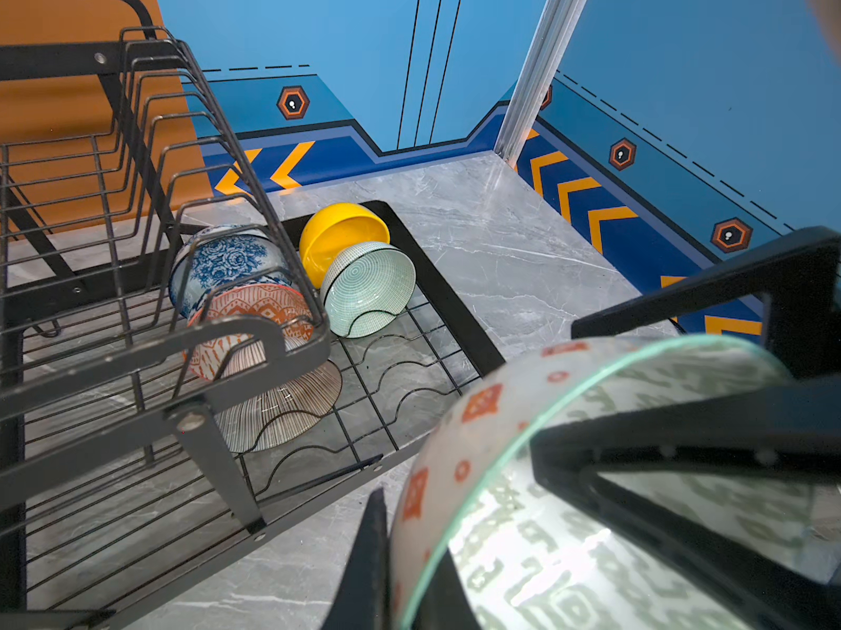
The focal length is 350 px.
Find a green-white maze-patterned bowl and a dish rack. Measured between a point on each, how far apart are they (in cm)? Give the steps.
Green-white maze-patterned bowl: pixel (368, 285), depth: about 42.8 cm
Dish rack: pixel (113, 506), depth: about 29.8 cm
Gap in the image plane: about 27.4 cm
Depth gap = 42.8 - 29.8 = 13.0 cm
Distance = sqrt(gap in the image plane^2 + depth gap^2) = sqrt(27.4^2 + 13.0^2) = 30.3 cm
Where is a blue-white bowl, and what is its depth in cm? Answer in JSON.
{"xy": [239, 254], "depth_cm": 39.9}
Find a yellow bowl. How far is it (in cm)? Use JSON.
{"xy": [340, 226], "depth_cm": 39.3}
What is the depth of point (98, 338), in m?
0.376
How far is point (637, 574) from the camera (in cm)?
11.8
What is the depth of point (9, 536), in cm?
25.7
